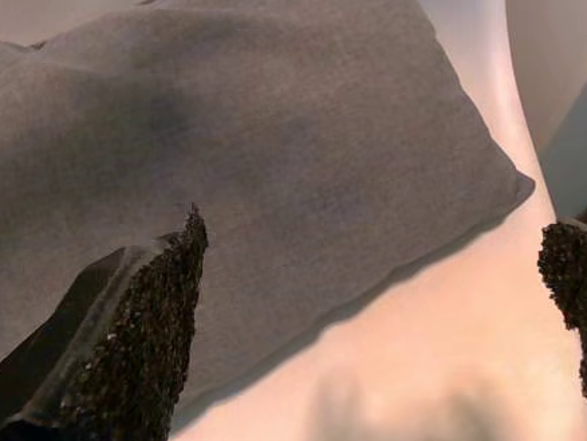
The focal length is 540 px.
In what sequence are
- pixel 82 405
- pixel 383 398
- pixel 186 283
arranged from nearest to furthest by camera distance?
pixel 82 405, pixel 186 283, pixel 383 398

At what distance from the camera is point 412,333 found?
14.10 inches

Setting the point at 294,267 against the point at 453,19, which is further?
the point at 453,19

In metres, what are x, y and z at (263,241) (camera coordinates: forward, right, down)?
(0.287, -0.015, 0.011)

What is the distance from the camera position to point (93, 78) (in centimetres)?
28.7

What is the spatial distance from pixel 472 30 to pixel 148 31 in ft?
0.721

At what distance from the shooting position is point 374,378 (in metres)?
0.348

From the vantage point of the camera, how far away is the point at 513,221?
0.378 m

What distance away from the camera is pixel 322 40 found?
0.971 ft

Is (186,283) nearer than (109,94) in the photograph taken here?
Yes

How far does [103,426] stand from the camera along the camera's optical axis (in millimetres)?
69

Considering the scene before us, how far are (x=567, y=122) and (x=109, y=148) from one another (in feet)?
1.217

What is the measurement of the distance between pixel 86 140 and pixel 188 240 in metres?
0.198

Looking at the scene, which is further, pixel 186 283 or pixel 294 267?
pixel 294 267

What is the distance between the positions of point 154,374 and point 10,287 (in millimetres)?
216

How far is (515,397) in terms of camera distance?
0.332 metres

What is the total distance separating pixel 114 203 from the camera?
27.5 cm

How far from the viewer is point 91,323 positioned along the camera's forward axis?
0.237 feet

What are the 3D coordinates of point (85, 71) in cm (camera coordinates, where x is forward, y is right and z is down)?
(29.1, -11.0, -7.9)

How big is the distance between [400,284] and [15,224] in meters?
0.234

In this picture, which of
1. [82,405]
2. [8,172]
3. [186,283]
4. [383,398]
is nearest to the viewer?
[82,405]

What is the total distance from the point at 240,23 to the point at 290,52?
0.105 ft

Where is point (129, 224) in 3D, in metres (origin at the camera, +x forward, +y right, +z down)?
(0.276, -0.081, 0.001)
